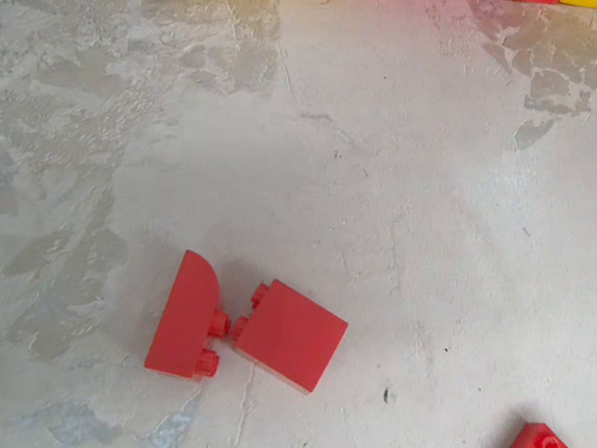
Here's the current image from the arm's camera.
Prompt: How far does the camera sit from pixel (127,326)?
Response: about 274 mm

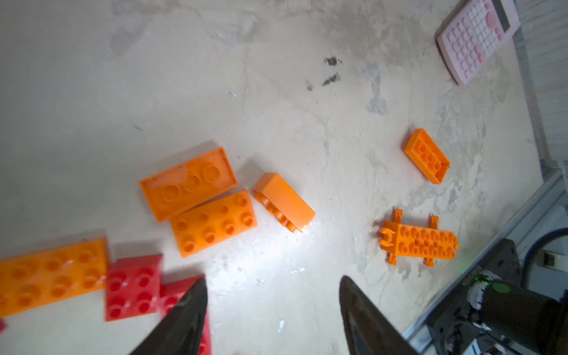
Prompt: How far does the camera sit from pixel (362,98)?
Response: about 222 mm

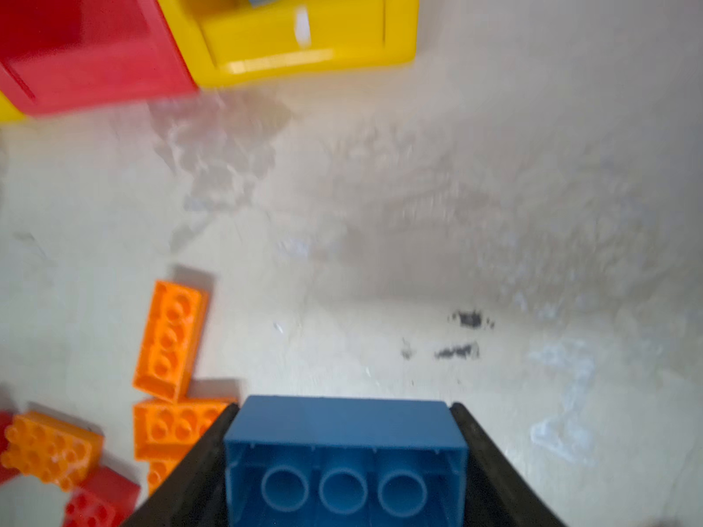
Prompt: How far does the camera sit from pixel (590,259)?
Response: about 160 mm

